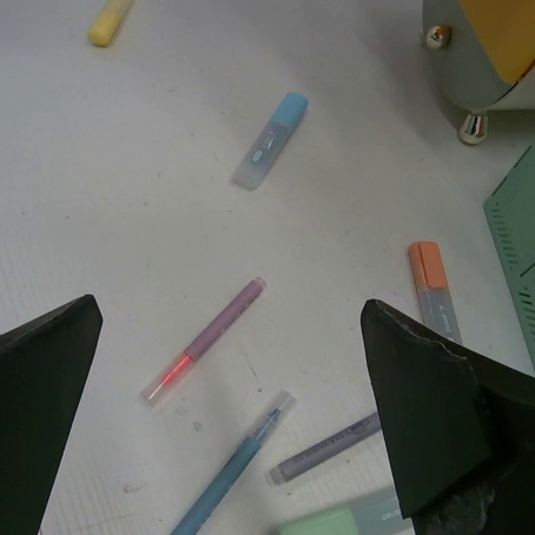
Measured along the approach axis, the fingertips are short of the blue cap by 12.0 inches.
The fingertips would draw even with the pink pen after a forward move of 2.6 inches.
